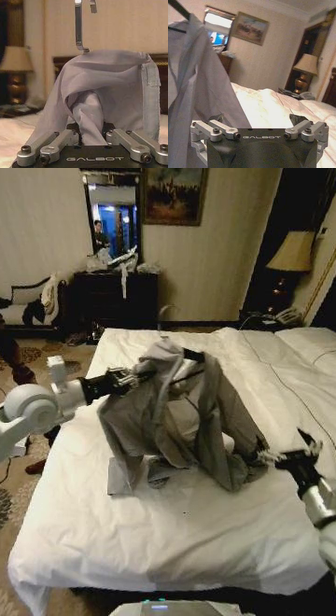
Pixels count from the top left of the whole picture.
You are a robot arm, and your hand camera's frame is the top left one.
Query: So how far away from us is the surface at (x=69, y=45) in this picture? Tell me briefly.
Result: Looks like 2.42m.
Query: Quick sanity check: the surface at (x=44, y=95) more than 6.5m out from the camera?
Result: no
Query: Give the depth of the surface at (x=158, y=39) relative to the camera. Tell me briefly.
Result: About 1.88m.
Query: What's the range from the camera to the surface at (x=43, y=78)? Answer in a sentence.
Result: The surface at (x=43, y=78) sits about 2.69m away.
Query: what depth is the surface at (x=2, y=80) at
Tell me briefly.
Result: 3.39m, roughly.
